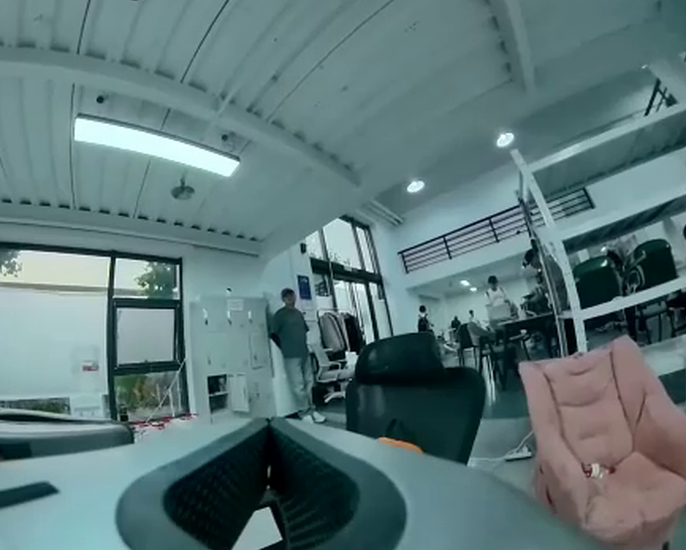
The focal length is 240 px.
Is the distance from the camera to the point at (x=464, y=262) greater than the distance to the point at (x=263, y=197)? yes
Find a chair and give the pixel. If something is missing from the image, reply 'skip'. (x=412, y=395)
